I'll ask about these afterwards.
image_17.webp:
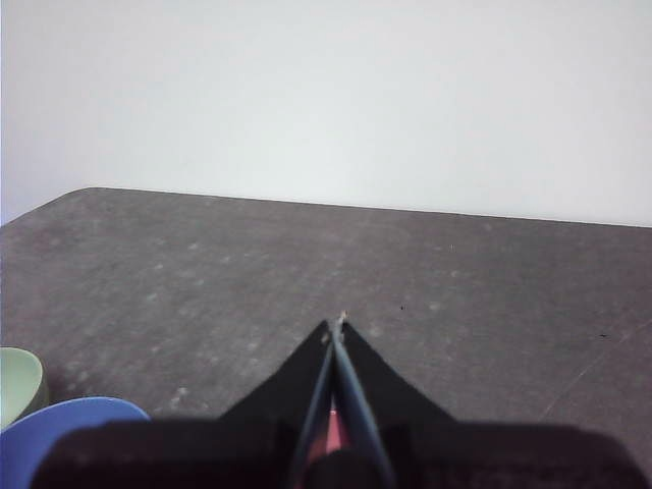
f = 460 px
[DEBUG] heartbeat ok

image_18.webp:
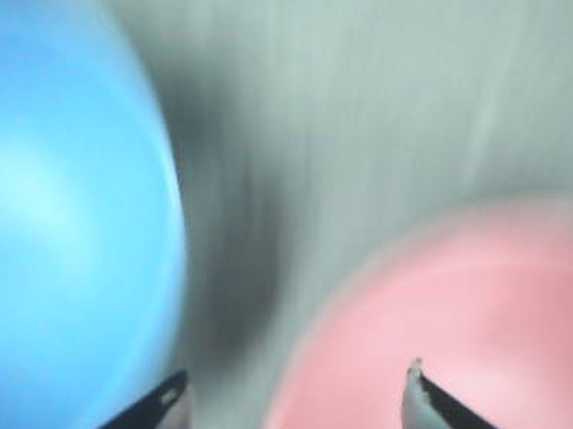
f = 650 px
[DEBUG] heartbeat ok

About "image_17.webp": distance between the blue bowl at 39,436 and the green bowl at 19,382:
10.3 cm
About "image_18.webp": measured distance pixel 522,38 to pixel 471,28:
2.0 cm
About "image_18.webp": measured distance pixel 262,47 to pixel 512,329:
13.5 cm
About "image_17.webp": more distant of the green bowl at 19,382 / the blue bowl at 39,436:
The green bowl
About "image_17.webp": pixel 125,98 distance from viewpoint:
87.1 cm
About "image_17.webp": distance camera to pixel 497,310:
55.3 cm
